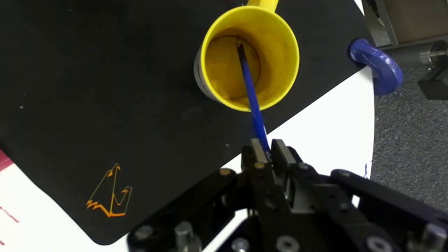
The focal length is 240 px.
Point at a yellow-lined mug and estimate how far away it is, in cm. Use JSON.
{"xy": [249, 25], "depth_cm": 22.4}
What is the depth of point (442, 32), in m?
0.540
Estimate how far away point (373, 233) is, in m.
0.074
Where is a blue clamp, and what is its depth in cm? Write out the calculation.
Position in the image: (364, 53)
Endpoints: (359, 38), (393, 91)
Apparent span = sqrt((393 - 359)^2 + (91 - 38)^2) = 63 px
Real span: about 8.4 cm
Distance from the camera = focal length * real span / apparent span = 240 * 8.4 / 63 = 32.0 cm
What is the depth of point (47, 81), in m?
0.254
